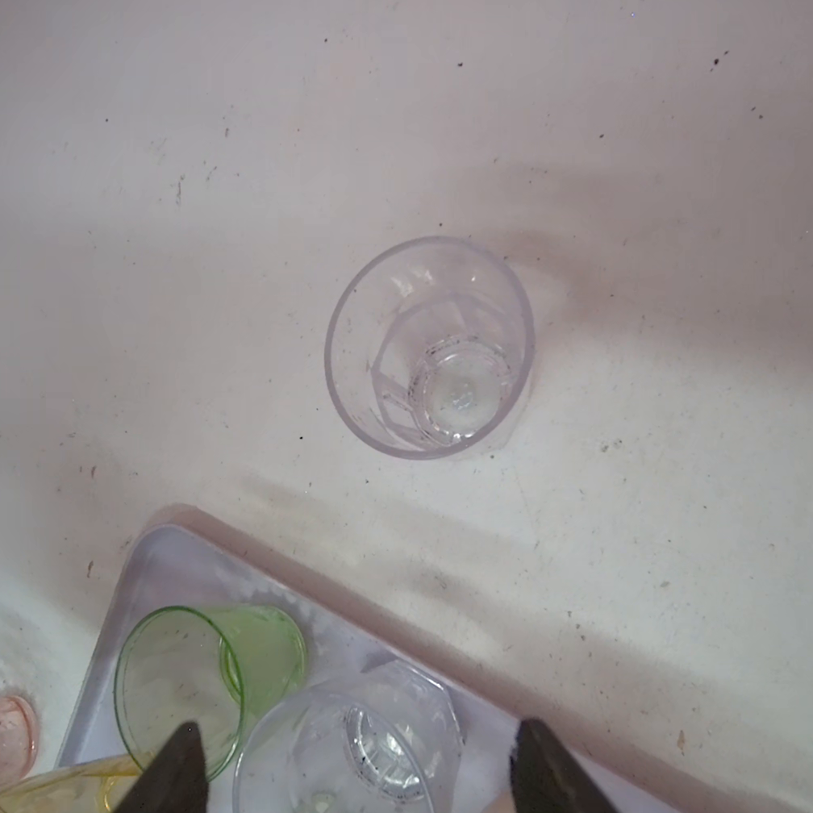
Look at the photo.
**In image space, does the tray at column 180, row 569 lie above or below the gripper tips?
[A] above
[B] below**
[A]

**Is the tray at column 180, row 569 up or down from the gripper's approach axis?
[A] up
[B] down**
[B]

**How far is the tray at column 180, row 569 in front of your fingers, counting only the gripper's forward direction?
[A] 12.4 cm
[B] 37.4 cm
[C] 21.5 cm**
[C]

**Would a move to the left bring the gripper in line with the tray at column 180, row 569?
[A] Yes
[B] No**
[A]

